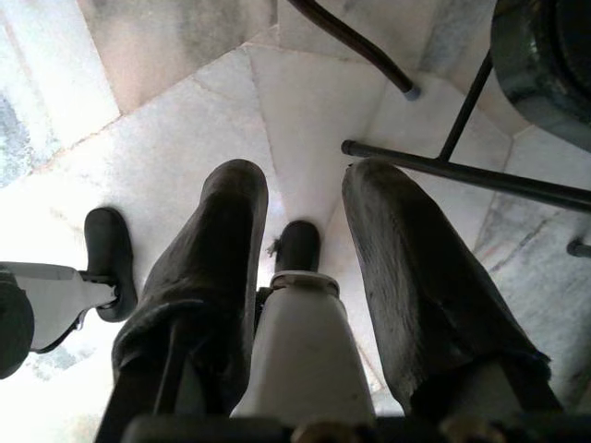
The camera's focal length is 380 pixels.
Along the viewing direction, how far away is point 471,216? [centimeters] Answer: 65.1
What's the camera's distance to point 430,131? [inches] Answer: 24.4
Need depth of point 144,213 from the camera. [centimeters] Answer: 63.9
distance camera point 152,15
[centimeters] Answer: 61.0
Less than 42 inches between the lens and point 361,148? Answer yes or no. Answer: Yes
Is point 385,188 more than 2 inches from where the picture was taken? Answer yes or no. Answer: Yes
